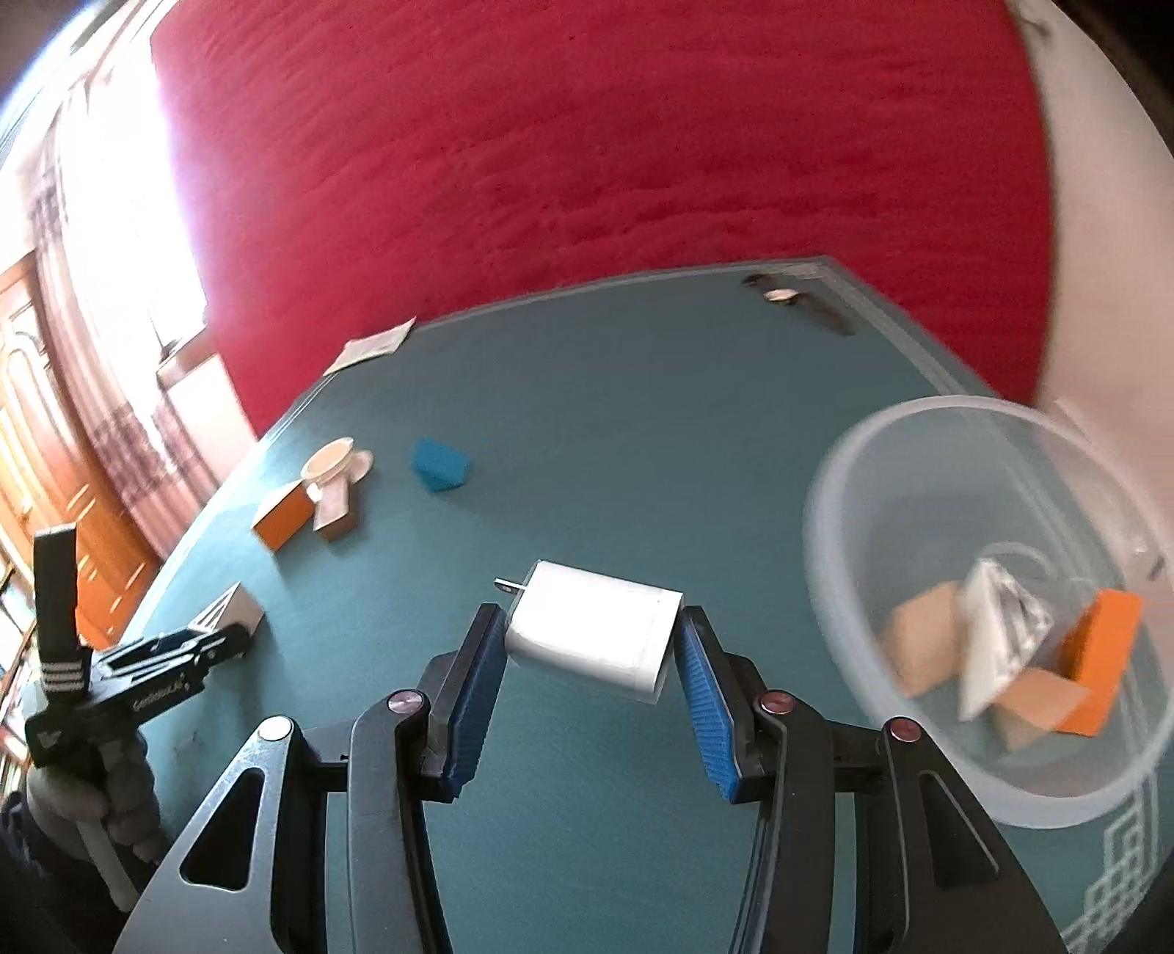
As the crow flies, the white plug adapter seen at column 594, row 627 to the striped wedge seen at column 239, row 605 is 255 millimeters.
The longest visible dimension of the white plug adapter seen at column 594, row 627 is 42 millimeters.
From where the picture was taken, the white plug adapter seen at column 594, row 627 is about 114 millimeters away.
